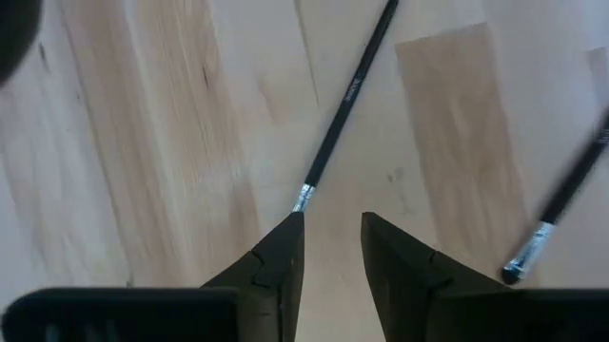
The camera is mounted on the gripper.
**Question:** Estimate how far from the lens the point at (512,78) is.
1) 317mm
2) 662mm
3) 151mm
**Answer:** 3

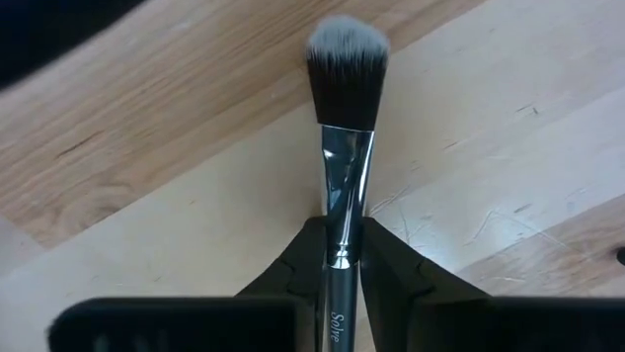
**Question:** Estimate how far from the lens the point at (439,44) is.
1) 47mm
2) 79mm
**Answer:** 2

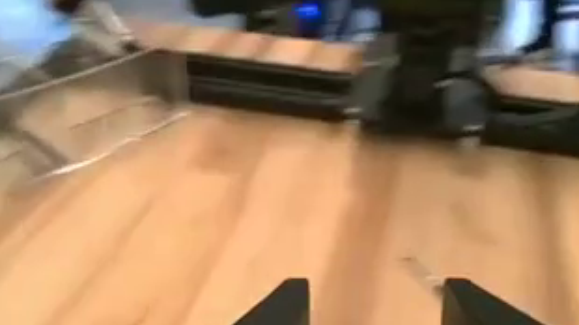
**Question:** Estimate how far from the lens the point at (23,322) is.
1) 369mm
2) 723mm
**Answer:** 1

